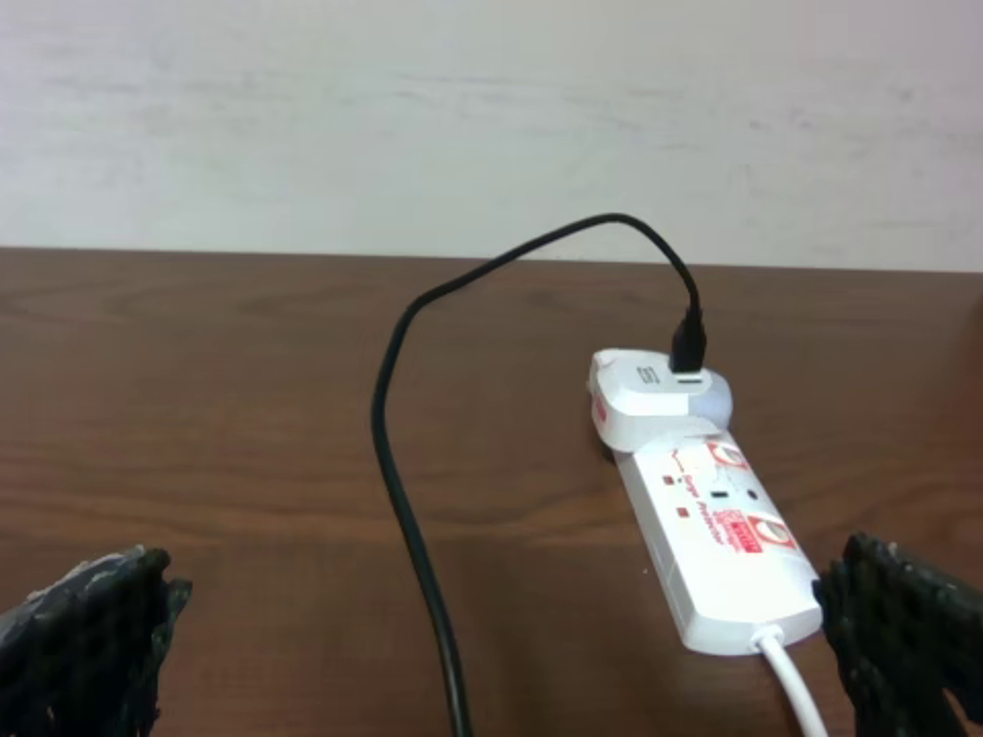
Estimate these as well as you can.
From the hand's current position, the socket near (713,523) is to the right.
From the hand's current position, the charger near (377,410) is to the left.
